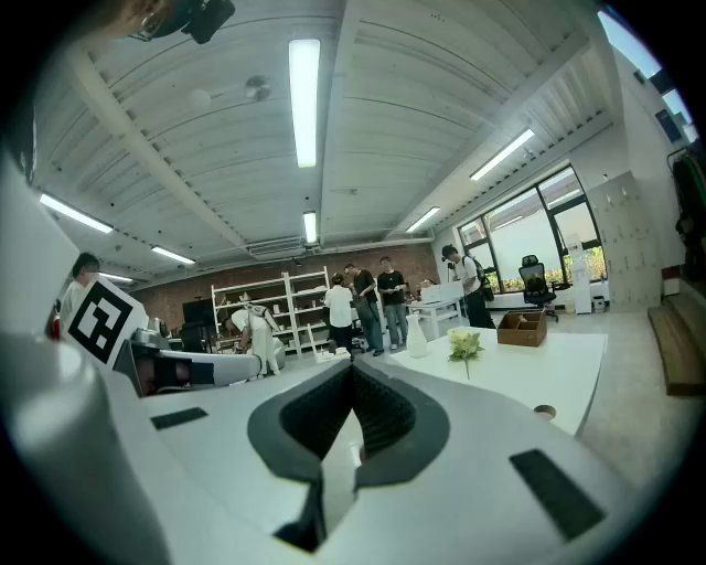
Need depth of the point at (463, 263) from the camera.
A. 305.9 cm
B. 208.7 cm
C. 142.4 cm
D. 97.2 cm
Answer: B. 208.7 cm
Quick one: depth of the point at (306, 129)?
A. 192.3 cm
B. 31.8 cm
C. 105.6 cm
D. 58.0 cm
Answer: C. 105.6 cm
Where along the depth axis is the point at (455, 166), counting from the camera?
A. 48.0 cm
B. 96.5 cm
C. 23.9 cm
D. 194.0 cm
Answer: D. 194.0 cm
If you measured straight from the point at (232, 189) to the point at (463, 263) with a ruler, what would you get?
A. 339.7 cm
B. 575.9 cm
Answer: A. 339.7 cm
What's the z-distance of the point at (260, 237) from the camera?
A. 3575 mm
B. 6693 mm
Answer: A. 3575 mm
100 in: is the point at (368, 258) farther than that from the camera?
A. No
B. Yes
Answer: B. Yes
